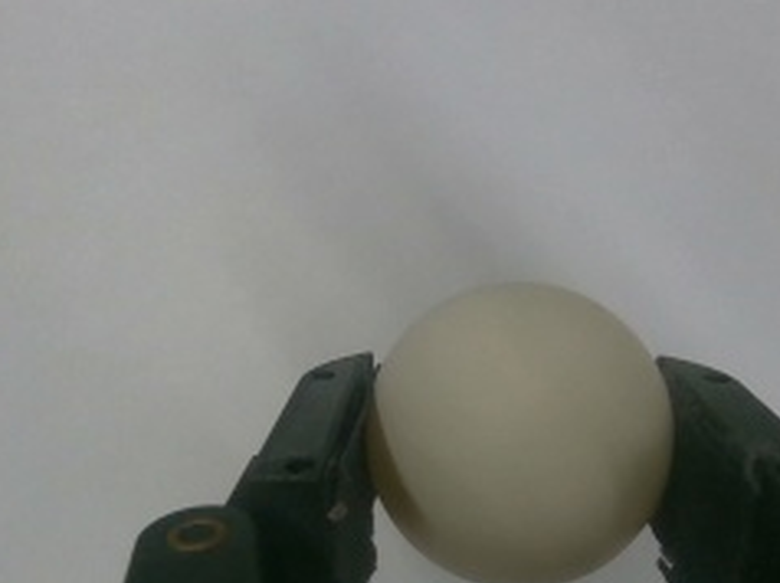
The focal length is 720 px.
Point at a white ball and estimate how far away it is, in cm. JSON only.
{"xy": [522, 417], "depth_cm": 8.3}
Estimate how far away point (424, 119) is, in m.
0.261
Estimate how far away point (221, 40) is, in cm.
25.7
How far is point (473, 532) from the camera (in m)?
0.084
